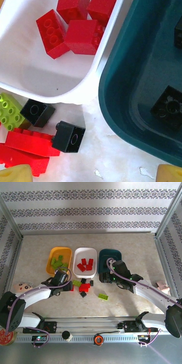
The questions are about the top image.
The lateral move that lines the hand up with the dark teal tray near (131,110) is 1.7 inches to the right.
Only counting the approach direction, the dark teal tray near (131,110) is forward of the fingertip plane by 4.7 inches.
